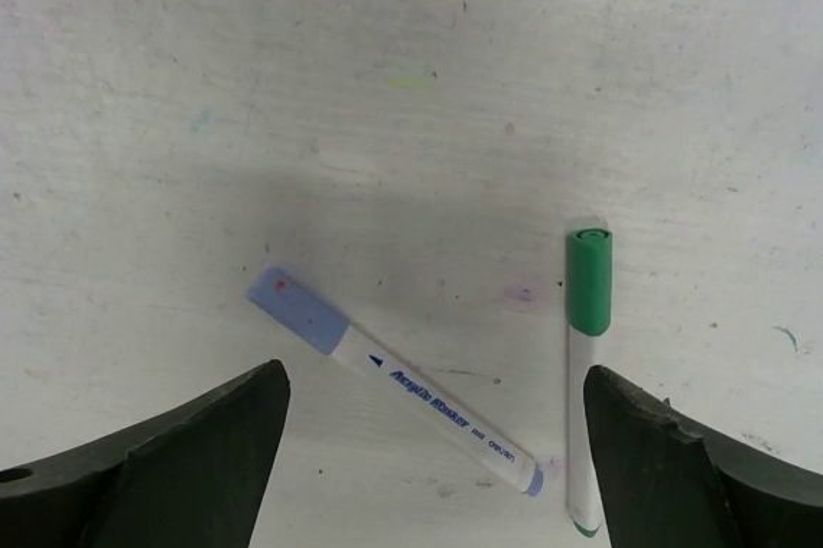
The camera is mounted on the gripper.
Distance between end-effector fingertips and the small blue cap at 289,303 (mm)? Number only.
54

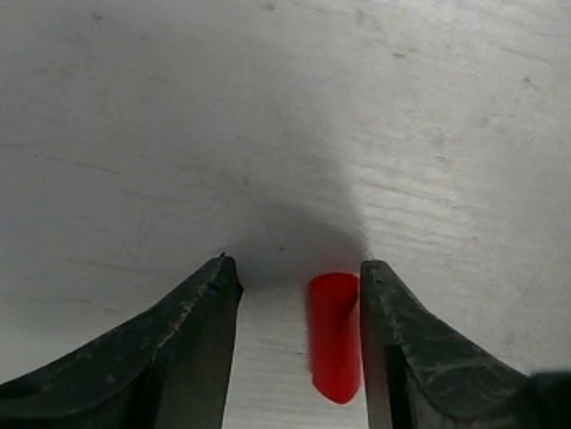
Distance between end-effector fingertips and the small red pen cap at 329,292 (mm)? Number only.
11

